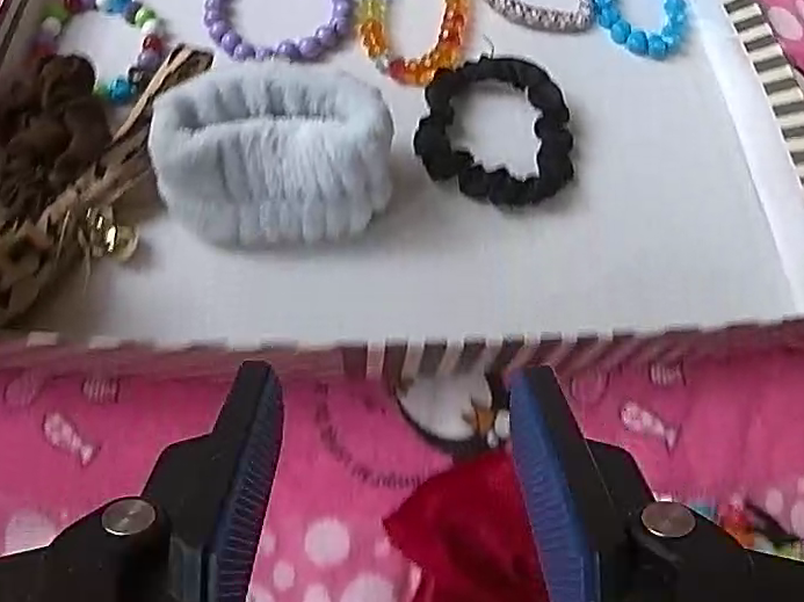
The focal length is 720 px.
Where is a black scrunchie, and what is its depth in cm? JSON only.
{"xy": [482, 183], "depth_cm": 25.7}
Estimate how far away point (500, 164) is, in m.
0.27
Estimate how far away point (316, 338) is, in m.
0.23
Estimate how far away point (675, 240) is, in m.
0.26
